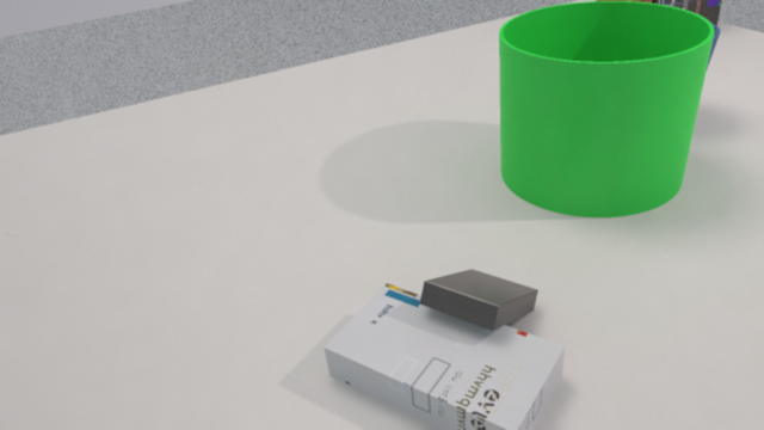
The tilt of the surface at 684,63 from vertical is 1°.
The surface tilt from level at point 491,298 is 27°.
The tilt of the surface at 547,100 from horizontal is 89°.
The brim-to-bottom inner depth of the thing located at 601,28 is 130 millimetres.
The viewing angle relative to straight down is 57°.
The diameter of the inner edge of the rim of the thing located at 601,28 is 159 millimetres.
